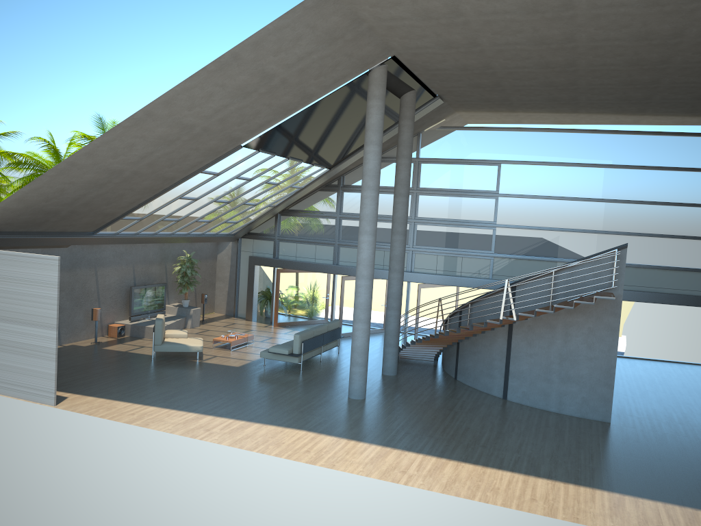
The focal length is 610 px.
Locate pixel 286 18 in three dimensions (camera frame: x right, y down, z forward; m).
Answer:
(-0.97, -3.73, 9.25)

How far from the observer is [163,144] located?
1184 centimetres

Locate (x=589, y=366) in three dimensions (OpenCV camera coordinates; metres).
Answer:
(4.88, 2.10, 12.37)

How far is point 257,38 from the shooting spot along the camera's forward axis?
9456 millimetres

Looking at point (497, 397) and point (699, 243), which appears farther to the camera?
point (699, 243)

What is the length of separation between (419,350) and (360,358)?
10.8 ft

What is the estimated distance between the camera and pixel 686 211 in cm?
1679

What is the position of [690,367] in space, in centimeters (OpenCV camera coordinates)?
(1018, 313, 1817)

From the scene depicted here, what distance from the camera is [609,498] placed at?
874 cm

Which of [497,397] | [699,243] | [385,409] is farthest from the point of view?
[699,243]

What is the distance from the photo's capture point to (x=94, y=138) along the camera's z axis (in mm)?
24051

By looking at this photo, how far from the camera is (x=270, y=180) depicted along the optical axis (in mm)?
16811

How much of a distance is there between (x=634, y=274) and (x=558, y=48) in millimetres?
8505

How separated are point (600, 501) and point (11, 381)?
10.5 meters

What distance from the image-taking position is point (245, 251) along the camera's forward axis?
21.7 metres

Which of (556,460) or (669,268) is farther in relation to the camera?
(669,268)

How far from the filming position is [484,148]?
705 inches

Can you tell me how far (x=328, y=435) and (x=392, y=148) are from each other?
10.7 meters

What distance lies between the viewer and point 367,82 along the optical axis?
42.2 feet

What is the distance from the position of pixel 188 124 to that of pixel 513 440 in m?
8.32

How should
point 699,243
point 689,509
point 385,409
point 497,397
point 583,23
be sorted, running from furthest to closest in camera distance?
point 699,243 → point 497,397 → point 385,409 → point 583,23 → point 689,509

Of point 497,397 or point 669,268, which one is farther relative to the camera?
point 669,268

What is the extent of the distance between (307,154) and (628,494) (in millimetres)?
10724
